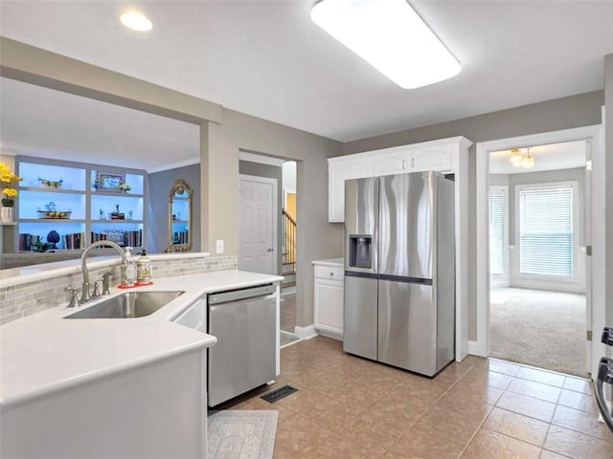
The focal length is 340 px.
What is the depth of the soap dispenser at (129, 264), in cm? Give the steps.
Edge pixels: (129, 246), (128, 287)
Physical span: about 27.1 cm
Span in the image = sqrt((129 - 128)^2 + (287 - 246)^2) = 41 px
Distance = focal length * physical span / span in the image = 340 * 27.1 / 41 = 224.7 cm
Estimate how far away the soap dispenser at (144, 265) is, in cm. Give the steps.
Edge pixels: (142, 249), (144, 285)
Physical span: about 26.2 cm
Span in the image = sqrt((144 - 142)^2 + (285 - 249)^2) = 36 px
Distance = focal length * physical span / span in the image = 340 * 26.2 / 36 = 247.4 cm
